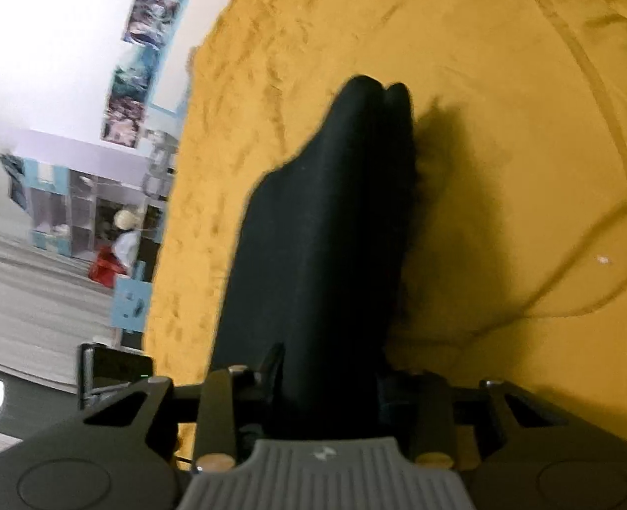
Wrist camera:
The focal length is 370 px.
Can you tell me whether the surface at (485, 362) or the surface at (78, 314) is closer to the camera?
The surface at (485, 362).

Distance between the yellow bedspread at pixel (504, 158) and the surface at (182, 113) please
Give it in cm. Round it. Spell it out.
Two hundred fifty-three centimetres.

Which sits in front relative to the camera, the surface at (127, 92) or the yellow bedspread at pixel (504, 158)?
The yellow bedspread at pixel (504, 158).

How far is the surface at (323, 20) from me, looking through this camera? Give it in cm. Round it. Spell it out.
Fifty-six centimetres.

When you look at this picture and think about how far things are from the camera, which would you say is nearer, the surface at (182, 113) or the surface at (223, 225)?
The surface at (223, 225).

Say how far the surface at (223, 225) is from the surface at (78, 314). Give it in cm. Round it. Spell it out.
Three hundred six centimetres.

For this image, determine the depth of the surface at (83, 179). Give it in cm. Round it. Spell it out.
Two hundred forty-six centimetres.

